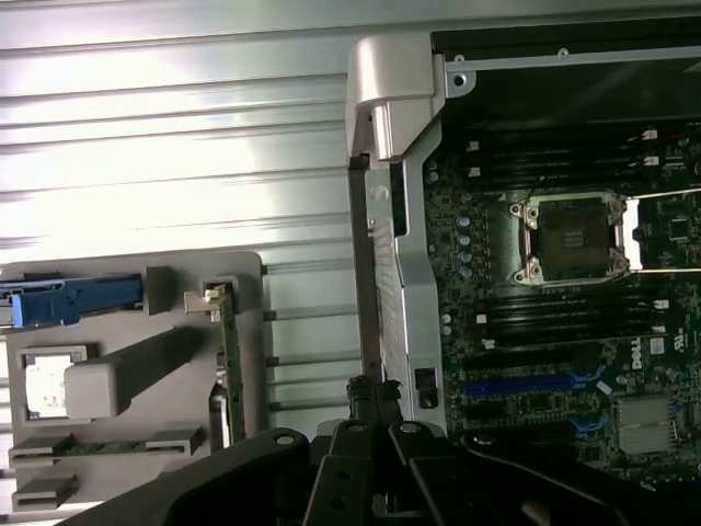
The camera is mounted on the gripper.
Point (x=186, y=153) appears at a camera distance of 0.365 metres.
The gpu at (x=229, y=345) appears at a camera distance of 0.297 metres.
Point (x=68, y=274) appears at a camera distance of 0.362 metres.
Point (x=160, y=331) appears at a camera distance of 0.365 metres.
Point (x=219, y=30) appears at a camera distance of 0.361 metres.
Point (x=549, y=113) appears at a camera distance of 0.323 metres.
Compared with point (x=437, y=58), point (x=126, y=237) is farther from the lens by 0.166 metres.
